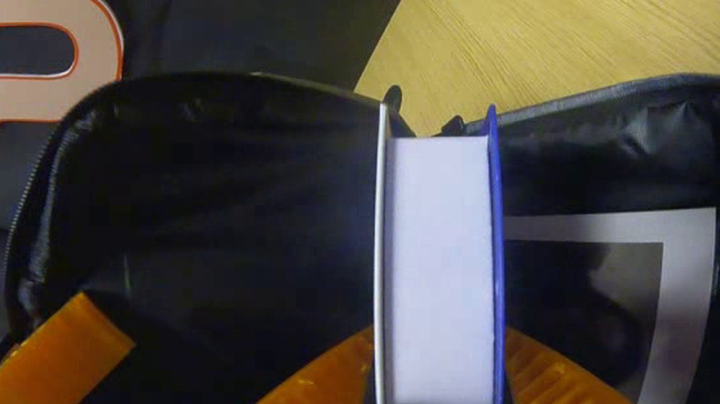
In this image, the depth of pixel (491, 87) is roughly 357 mm.
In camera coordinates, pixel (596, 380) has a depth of 94 mm.
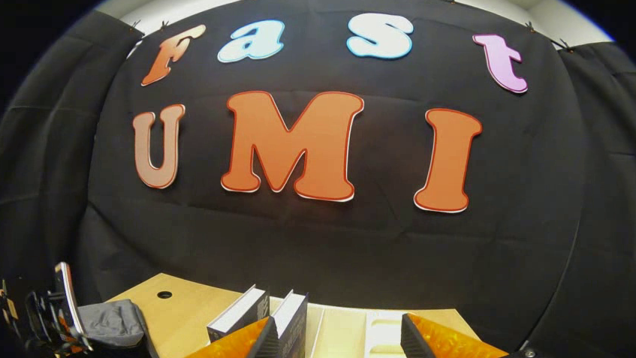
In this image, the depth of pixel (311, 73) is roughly 552 mm.
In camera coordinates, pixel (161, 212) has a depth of 674 mm.
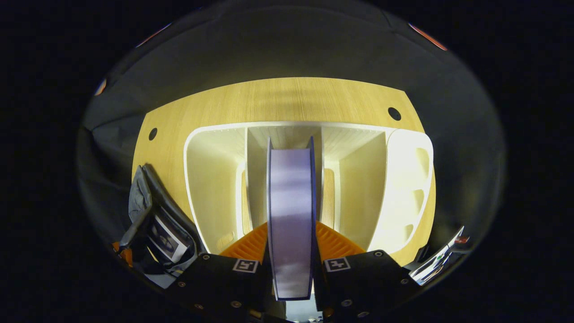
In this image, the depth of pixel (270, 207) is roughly 114 mm.
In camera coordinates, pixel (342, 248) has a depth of 86 mm.
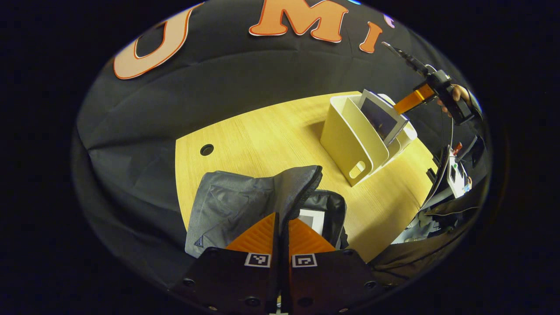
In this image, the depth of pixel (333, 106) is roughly 359 mm.
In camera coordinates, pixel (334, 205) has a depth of 332 mm.
